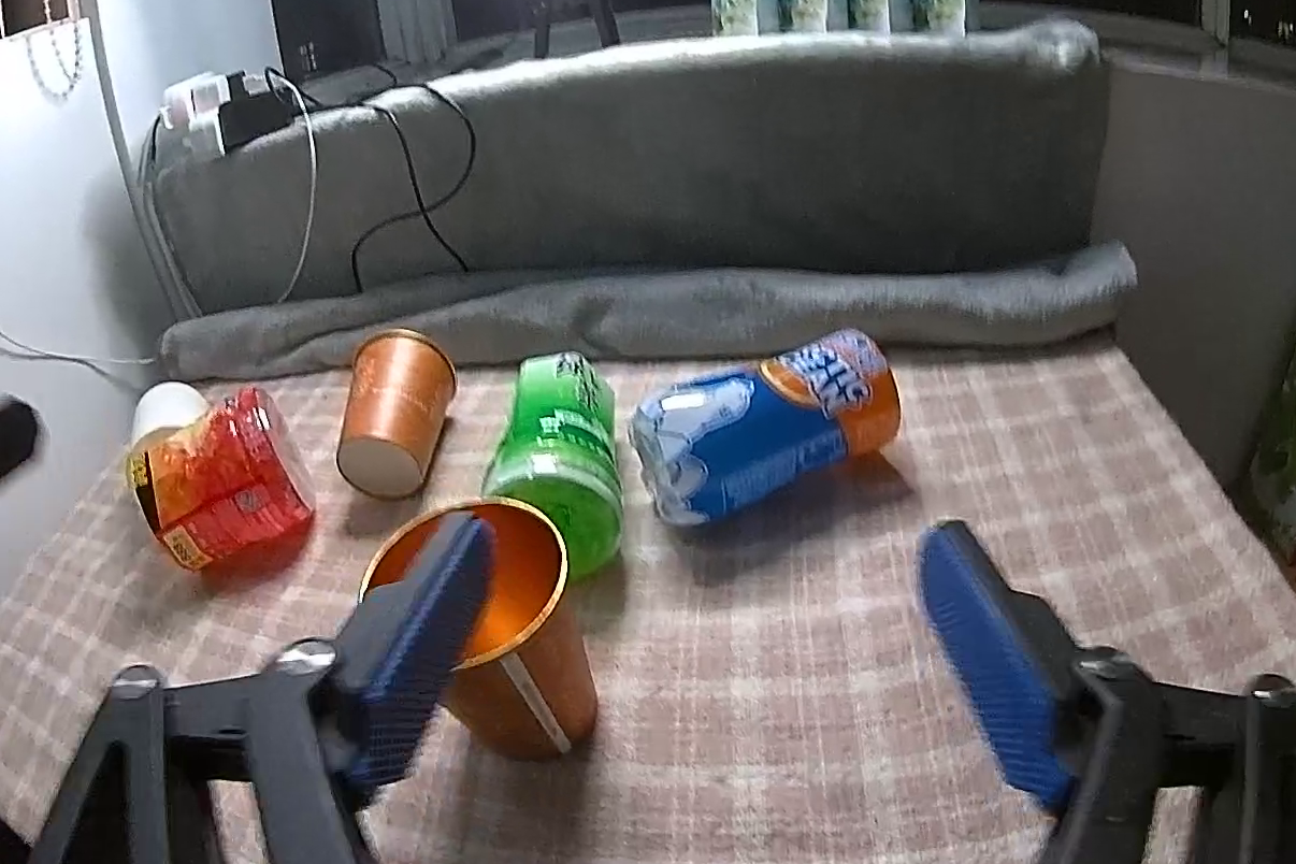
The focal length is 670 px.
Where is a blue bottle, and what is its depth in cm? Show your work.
Position in the image: (762, 426)
Edge pixels: (742, 364), (791, 485)
Apparent size = sqrt((791 - 742)^2 + (485 - 364)^2) = 131 px
Physical size: about 6.3 cm
Distance = focal length * physical size / apparent size = 670 * 6.3 / 131 = 32.2 cm
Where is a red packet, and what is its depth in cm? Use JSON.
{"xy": [219, 485], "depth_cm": 28.3}
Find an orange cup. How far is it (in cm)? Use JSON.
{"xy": [526, 673], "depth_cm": 18.0}
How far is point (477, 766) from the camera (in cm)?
21.0
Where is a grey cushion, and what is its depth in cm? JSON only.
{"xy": [644, 307], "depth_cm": 45.1}
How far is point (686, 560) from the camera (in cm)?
30.3
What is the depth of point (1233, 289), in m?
0.444
